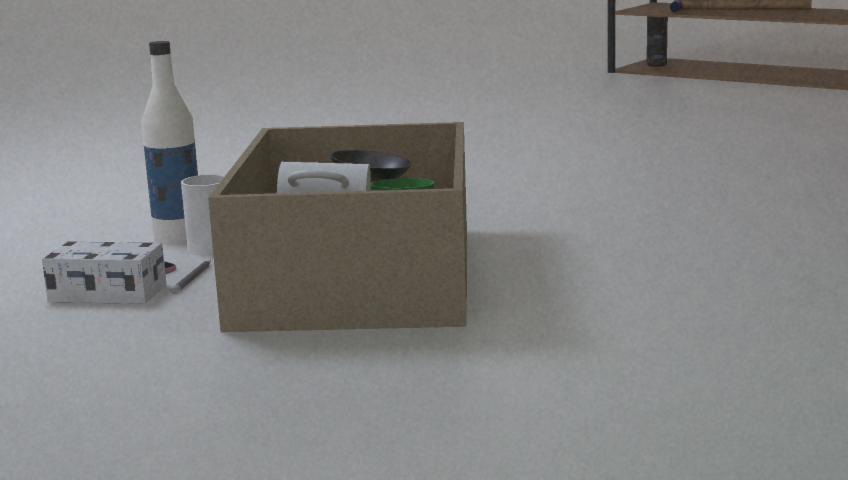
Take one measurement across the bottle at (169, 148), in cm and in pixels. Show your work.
Physical size ≈ 30.5 cm
Endpoints: (158, 41), (179, 244)
Size in the image = √((179 − 158)² + (244 − 41)²) = 204 px
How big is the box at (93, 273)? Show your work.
Physical size ≈ 15.4 cm
Endpoints: (44, 273), (164, 273)
Size in the image = 164 − 44 = 120 px
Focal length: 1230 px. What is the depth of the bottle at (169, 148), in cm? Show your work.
Depth = focal length × physical size ÷ size in the image = 1230 × 30.5 ÷ 204 = 183.9 cm
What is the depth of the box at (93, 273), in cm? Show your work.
Depth = focal length × physical size ÷ size in the image = 1230 × 15.4 ÷ 120 = 157.8 cm
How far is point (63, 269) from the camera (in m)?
1.616
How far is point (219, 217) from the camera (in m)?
1.460
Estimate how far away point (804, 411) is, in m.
1.229
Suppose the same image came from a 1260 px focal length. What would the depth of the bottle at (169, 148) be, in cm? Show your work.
Depth = focal length × physical size ÷ size in the image = 1260 × 30.5 ÷ 204 = 188.4 cm
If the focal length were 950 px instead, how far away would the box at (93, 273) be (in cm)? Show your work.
Depth = focal length × physical size ÷ size in the image = 950 × 15.4 ÷ 120 = 121.9 cm
